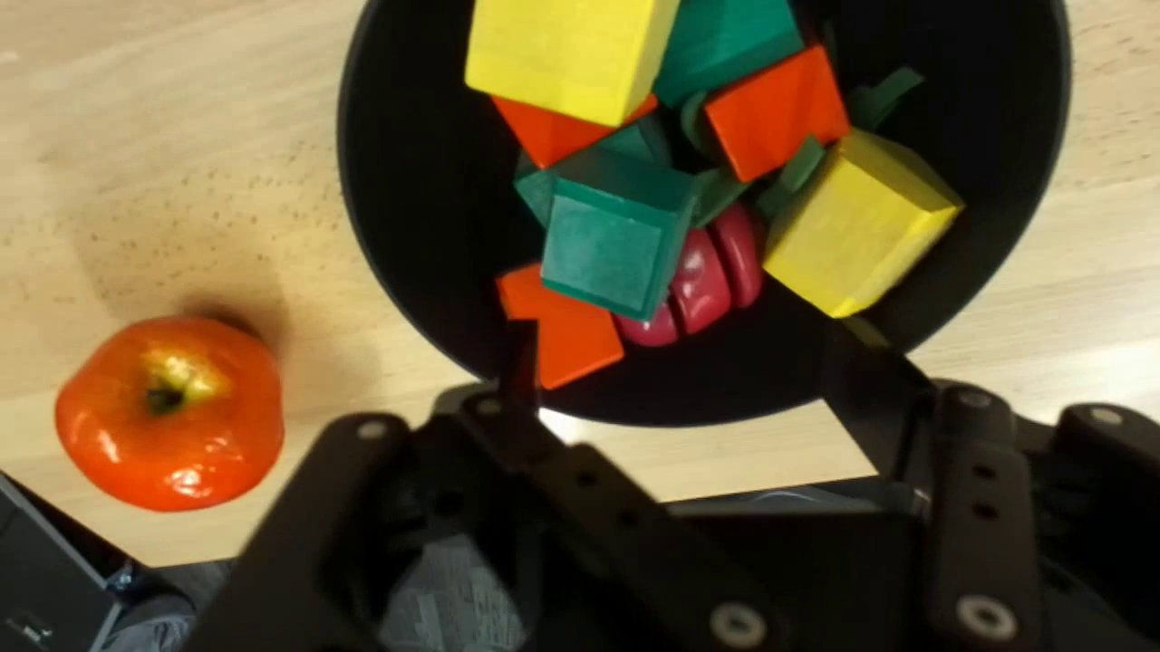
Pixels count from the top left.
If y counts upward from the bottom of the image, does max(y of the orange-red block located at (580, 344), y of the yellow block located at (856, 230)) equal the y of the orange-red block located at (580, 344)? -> no
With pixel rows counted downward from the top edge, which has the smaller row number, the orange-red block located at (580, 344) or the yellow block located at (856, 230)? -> the yellow block
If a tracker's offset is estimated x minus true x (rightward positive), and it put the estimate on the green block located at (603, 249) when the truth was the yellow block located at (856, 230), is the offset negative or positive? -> negative
